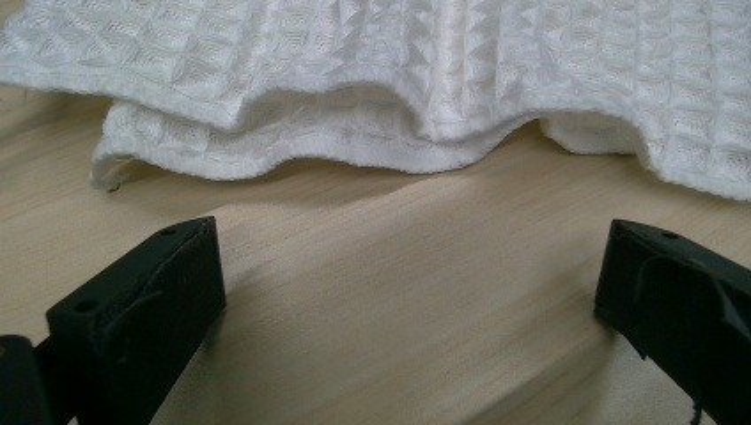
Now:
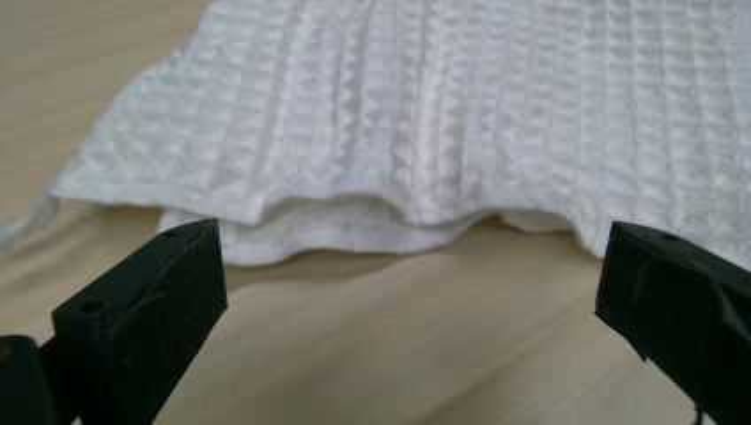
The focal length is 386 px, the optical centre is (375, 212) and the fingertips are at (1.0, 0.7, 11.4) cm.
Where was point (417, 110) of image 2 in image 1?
[438, 6]
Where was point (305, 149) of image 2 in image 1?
[298, 47]
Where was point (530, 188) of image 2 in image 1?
[584, 91]
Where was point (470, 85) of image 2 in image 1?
out of view
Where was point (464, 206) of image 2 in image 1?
[499, 110]
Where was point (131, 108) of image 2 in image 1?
out of view
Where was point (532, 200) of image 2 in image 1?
[589, 101]
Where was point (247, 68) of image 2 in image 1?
out of view
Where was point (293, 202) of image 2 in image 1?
[281, 107]
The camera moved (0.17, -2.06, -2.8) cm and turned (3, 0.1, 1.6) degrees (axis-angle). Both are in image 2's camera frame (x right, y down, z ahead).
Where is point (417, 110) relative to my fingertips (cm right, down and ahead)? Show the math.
In image 1: (438, 6)
Lens distortion: small
With the camera's turn undone = (438, 6) rotated by (-3, -0.1, -1.6) degrees = (430, 30)
Shift in y = 30 - 110 = -80 px
Pixels from centre = 30 - 212 = -182 px
Depth = (focal length · move down - pixels from centre · move ahead) / shift = (386 · (-2.06) - (-182) · (-2.8)) / (-80) = (-795.16 - 509.6) / (-80) = -1304.76 / (-80) = 16.3 cm
Right of the camera = (x - centre x) · depth / focal length = (417 - 375) · 16.3 / 386 = 1.8 cm
Down from the camera = (y - centre y) · depth / focal length = (110 - 212) · 16.3 / 386 = -4.3 cm
Offset = (right, down, depth) - fingertips = (1.8, -4.3, 16.3) - (1.0, 0.7, 11.4) = (0.8, -5.0, 4.9) cm
Would closing now pinch that exact spot? no
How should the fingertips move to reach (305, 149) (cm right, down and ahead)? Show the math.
In image 1: (298, 47)
Lens distortion: small
With the camera's turn undone = (298, 47) rotated by (-3, -0.1, -1.6) degrees = (295, 73)
Shift in y = 73 - 149 = -76 px
Pixels from centre = 73 - 212 = -139 px
Depth = (focal length · move down - pixels from centre · move ahead) / shift = (386 · (-2.06) - (-139) · (-2.8)) / (-76) = (-795.16 - 389.2) / (-76) = -1184.36 / (-76) = 15.6 cm
Right of the camera = (x - centre x) · depth / focal length = (305 - 375) · 15.6 / 386 = -2.8 cm
Down from the camera = (y - centre y) · depth / focal length = (149 - 212) · 15.6 / 386 = -2.5 cm
Offset = (right, down, depth) - fingertips = (-2.8, -2.5, 15.6) - (1.0, 0.7, 11.4) = (-3.8, -3.2, 4.2) cm
Would closing now pinch that exact spot? no
